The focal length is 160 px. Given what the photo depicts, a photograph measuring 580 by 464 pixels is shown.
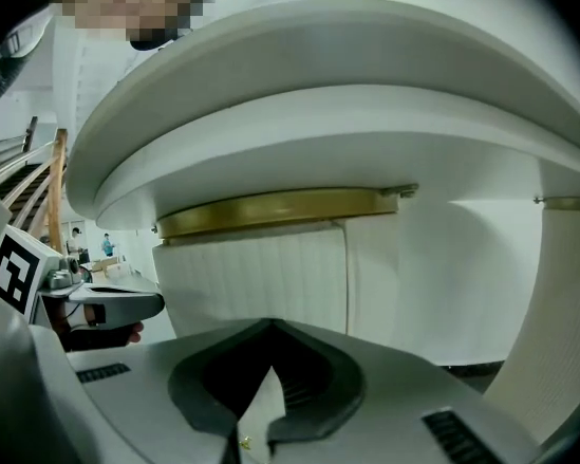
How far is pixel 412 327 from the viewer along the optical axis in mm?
477

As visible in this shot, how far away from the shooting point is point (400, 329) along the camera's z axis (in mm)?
499

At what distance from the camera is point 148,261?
1.806m

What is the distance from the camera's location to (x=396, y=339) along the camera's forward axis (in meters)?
0.506

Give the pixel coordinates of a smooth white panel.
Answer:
[436,273]

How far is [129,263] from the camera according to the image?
284.6cm

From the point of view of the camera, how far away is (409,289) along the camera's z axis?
19.08 inches

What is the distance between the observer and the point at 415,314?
473 mm

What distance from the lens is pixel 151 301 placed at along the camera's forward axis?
0.422 feet
